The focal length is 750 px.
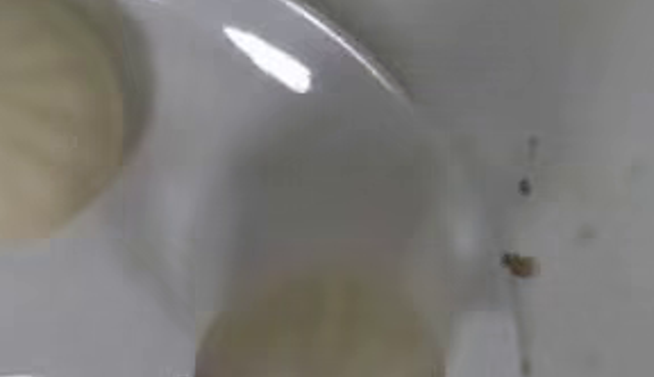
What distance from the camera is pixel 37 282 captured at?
25.6cm

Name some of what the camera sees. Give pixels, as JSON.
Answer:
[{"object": "baozi", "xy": [321, 366]}]

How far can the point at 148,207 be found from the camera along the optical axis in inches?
10.03

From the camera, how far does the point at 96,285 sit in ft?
0.85

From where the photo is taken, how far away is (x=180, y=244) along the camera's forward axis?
0.26 meters

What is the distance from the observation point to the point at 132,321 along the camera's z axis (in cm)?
25.9
